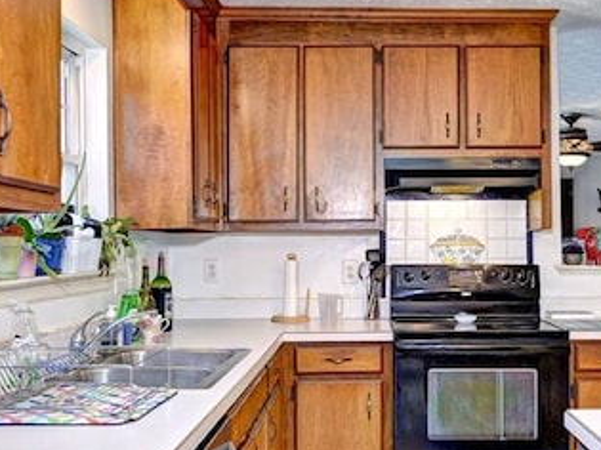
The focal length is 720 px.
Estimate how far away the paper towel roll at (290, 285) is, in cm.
349.6
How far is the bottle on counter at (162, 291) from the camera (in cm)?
314.8
